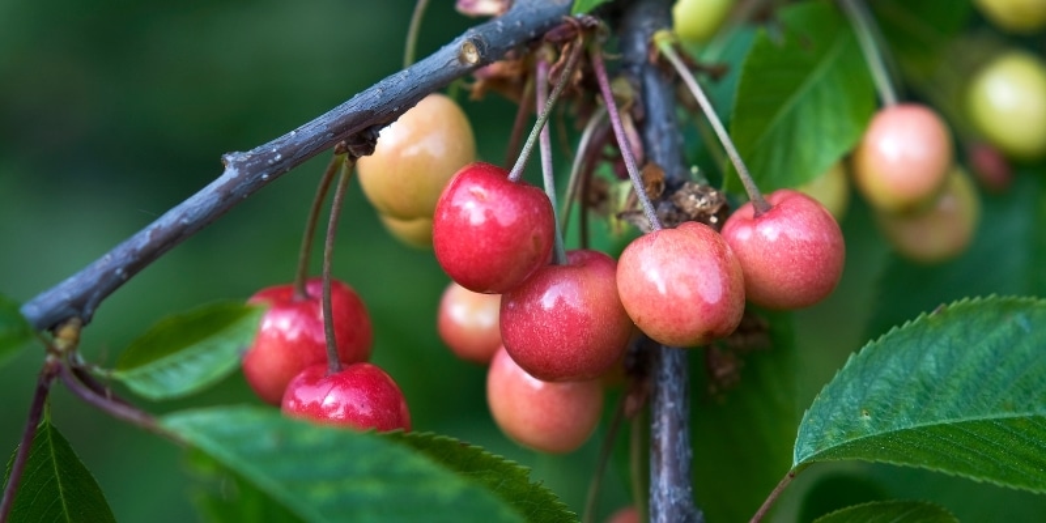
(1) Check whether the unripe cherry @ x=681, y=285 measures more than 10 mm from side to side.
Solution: yes
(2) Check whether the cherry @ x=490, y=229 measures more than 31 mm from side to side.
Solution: no
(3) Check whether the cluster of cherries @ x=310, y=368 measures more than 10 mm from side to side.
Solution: yes
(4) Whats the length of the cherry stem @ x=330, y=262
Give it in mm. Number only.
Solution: 38
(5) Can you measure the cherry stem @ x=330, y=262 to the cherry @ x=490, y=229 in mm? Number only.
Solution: 37
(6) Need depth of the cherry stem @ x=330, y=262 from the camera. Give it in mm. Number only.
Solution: 280
